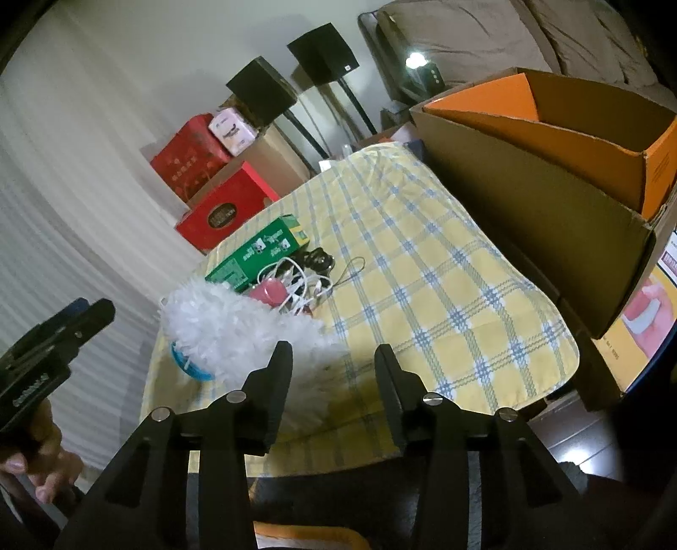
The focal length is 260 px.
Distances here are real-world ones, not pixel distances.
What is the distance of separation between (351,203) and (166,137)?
1.049 metres

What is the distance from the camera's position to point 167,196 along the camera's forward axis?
2.447 ft

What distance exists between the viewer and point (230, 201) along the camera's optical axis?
74.6 cm

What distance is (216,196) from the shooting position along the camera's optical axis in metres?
0.728

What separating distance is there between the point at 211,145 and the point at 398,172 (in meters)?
0.682

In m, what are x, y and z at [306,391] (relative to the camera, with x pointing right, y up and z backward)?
(-0.018, -0.078, -0.171)

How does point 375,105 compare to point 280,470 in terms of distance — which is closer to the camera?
point 280,470

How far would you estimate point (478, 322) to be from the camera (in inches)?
6.18

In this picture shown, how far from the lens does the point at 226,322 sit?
0.635ft

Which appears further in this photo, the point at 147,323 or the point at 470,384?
the point at 147,323

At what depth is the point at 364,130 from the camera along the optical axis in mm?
1036

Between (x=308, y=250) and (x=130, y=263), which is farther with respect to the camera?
(x=130, y=263)

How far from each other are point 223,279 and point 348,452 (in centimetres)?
24.8

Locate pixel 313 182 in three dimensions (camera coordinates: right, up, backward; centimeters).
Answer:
(-3.5, 18.0, -45.6)

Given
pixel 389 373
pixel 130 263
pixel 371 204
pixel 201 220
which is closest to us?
pixel 389 373

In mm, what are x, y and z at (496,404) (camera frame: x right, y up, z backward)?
(108, -82, -133)

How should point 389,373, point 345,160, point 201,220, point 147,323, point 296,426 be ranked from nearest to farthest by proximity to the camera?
1. point 389,373
2. point 296,426
3. point 345,160
4. point 147,323
5. point 201,220

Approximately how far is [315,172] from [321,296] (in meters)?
0.927

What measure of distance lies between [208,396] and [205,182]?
0.734 m

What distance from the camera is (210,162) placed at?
2.366 feet

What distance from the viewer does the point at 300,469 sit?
0.170m

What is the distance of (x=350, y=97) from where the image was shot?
828 millimetres

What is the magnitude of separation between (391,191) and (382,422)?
0.257 m
